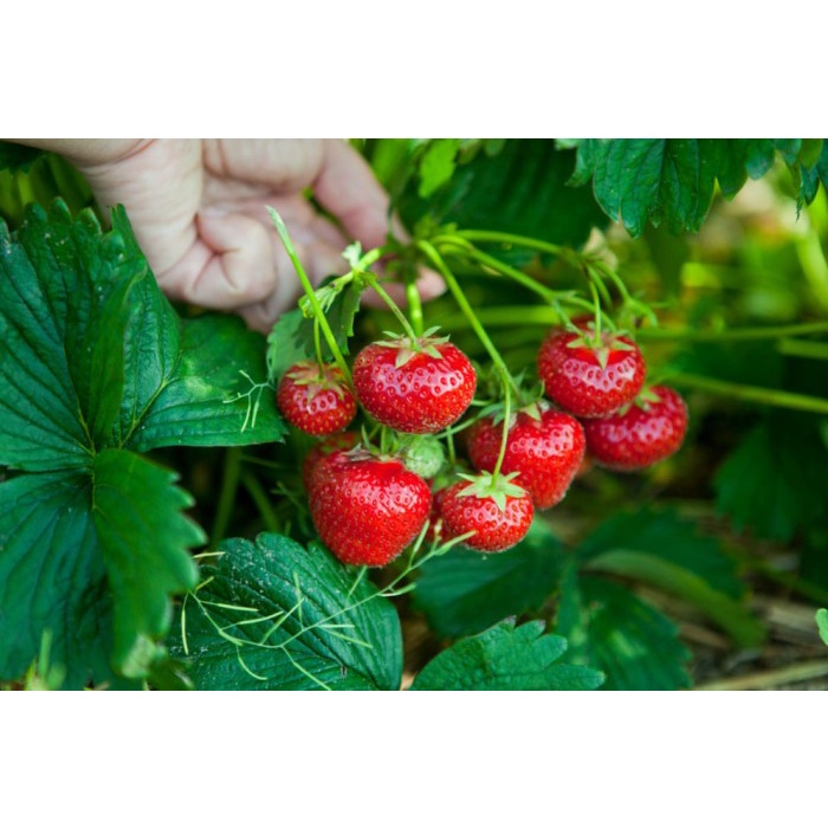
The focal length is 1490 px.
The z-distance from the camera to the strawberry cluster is 0.432 meters.
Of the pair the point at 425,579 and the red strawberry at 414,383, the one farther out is the point at 425,579.
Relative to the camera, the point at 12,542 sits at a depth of 0.403 meters.
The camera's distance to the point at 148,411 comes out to 0.424 meters.
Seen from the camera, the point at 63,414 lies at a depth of 0.416 meters.
